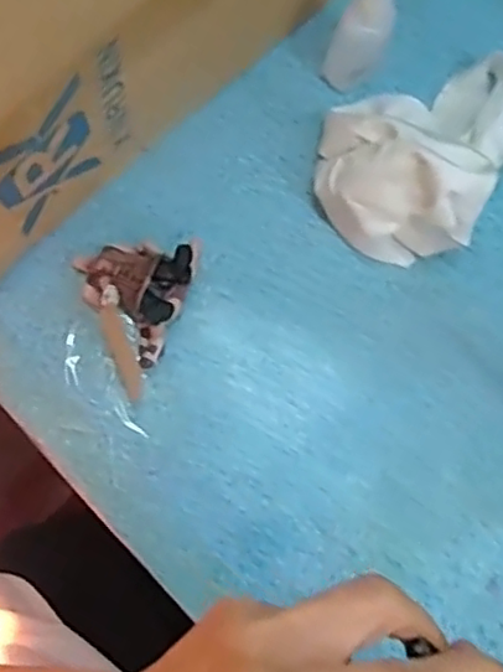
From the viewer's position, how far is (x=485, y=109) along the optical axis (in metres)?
0.374

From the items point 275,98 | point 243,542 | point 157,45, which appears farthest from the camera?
point 275,98

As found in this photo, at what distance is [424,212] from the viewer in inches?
12.81

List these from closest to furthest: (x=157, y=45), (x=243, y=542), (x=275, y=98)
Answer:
1. (x=157, y=45)
2. (x=243, y=542)
3. (x=275, y=98)

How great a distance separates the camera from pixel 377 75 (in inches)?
15.27

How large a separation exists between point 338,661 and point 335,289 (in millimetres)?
196

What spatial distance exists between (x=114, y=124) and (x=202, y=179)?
0.211 feet

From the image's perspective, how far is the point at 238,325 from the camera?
35.3 cm

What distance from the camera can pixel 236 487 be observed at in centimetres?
34.2

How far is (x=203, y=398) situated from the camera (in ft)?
1.136

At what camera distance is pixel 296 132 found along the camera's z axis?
38.2cm

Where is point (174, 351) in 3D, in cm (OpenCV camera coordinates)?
(-3.8, 0.7, 35.0)

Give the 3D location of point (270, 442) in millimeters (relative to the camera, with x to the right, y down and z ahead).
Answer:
(8, 49, 346)

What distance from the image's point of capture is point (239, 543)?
0.340 meters

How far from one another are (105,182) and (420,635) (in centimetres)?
24.9

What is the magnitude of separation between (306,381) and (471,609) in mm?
125

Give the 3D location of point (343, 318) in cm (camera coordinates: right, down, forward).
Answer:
(4.4, -0.9, 35.8)

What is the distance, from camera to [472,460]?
1.145 feet

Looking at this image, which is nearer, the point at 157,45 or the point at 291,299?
the point at 157,45

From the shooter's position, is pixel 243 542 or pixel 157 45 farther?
pixel 243 542

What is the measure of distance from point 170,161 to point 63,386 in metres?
0.125

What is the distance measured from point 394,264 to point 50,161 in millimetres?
175
